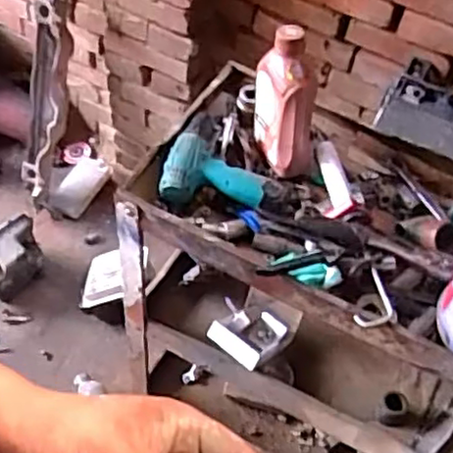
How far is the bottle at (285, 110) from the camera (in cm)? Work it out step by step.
Opposite edges: (287, 24), (283, 177)
True span ~ 23.7 cm
Span in the image = sqrt((287 - 283)**2 + (177 - 24)**2) = 153 px
Focal length ~ 660 px
Depth = focal length * true span / span in the image = 660 * 23.7 / 153 = 102.2 cm
